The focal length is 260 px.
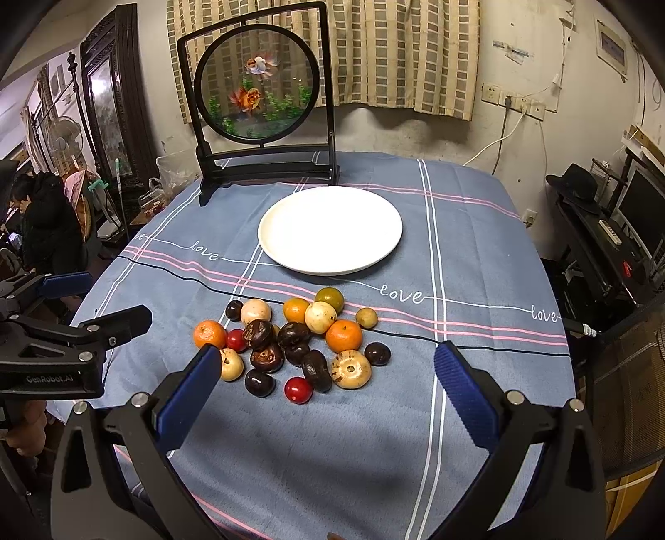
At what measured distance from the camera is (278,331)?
1.070 feet

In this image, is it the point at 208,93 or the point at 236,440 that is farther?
the point at 208,93

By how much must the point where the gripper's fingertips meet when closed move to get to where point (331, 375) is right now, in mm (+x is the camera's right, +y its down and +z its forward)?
(2, 83, 146)

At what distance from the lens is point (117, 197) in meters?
1.345

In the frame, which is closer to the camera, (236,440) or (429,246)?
(236,440)

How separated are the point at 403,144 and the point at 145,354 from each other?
1240 millimetres

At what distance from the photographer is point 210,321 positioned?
31.8cm

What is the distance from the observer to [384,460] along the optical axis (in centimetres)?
21.1

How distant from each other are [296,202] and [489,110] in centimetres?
101.3

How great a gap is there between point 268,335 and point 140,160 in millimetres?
1642

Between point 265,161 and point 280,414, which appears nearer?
point 280,414

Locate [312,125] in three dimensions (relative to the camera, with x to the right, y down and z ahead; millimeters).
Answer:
(-83, -709, 1098)

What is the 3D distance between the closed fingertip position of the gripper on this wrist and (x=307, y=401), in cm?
18.1

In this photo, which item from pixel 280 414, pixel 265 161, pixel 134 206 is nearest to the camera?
pixel 280 414

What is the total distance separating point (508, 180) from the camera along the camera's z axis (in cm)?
100.5

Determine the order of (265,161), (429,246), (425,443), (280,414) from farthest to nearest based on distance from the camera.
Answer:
(265,161), (429,246), (280,414), (425,443)

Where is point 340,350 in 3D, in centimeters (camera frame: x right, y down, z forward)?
(1.3, 9.5, 29.8)

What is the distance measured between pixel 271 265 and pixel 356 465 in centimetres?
33.1

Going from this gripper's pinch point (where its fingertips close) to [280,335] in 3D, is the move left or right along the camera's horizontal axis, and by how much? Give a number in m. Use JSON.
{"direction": "left", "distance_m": 0.061}

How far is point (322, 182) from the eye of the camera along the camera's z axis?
0.620 meters

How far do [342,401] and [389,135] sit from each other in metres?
1.151

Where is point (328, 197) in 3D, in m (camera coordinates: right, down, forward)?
(-0.002, -0.156, 0.526)

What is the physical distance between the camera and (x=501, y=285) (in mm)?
345

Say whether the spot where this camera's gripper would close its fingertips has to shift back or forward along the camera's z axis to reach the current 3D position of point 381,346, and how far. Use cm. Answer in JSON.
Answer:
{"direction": "forward", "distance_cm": 16.4}

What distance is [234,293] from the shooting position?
15.33 inches

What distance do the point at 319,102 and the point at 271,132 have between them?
20.79 inches

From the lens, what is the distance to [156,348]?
317 millimetres
